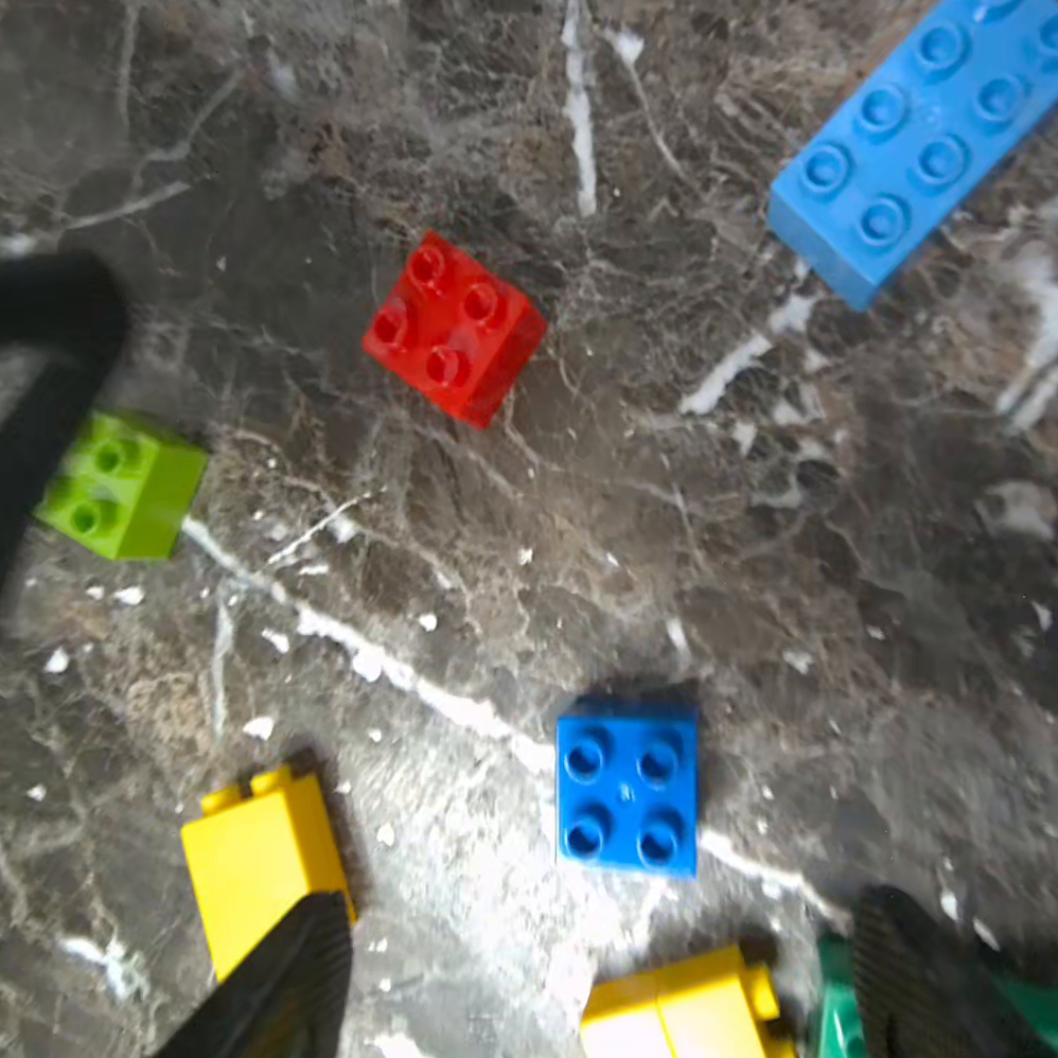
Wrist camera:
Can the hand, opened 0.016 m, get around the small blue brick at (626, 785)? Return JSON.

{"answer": false}

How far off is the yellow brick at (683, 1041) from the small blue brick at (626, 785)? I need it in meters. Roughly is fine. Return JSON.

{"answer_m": 0.05}

